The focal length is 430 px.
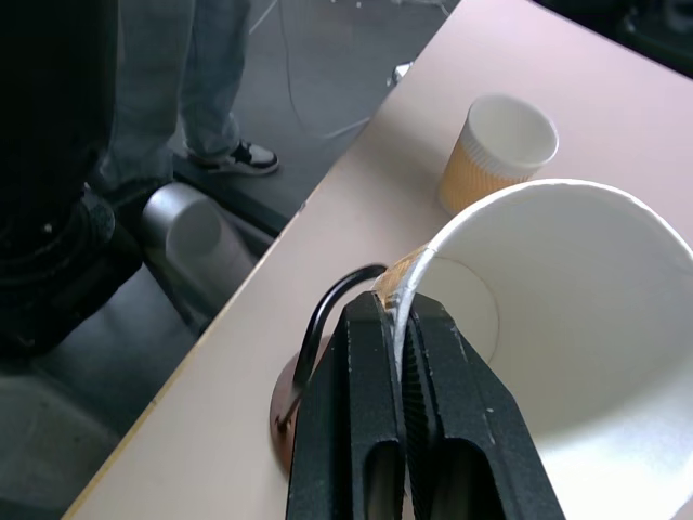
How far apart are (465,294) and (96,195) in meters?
0.349

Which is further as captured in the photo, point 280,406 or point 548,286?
point 280,406

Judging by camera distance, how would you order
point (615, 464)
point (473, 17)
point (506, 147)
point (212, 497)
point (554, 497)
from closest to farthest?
1. point (554, 497)
2. point (615, 464)
3. point (212, 497)
4. point (506, 147)
5. point (473, 17)

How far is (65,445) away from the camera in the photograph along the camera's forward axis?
38.1cm

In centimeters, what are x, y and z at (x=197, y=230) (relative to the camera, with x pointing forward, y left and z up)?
(45.2, 15.2, 3.1)

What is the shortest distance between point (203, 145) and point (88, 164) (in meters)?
0.826

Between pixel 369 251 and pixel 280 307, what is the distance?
0.270ft

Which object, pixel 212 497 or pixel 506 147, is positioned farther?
pixel 506 147

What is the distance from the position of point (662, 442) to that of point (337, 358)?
0.094 metres

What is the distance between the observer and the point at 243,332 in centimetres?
28.7

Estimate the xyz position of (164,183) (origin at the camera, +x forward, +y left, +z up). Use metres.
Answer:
(0.454, 0.188, 0.081)

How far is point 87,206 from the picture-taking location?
0.359 meters

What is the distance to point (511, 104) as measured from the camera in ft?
1.032

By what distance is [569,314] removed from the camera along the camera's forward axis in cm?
13.0

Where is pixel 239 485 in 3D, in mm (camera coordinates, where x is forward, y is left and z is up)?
(243, 58, -129)

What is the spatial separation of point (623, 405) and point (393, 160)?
29.5 cm

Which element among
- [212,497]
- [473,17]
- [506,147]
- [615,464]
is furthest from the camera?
[473,17]

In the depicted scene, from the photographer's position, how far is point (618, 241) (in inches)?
4.06

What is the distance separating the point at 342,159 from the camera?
37.2cm

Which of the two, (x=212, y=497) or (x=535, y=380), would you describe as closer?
(x=535, y=380)

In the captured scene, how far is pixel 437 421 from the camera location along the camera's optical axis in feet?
0.199

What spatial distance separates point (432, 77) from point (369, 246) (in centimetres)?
23.0

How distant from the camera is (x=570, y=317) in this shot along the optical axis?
130 millimetres
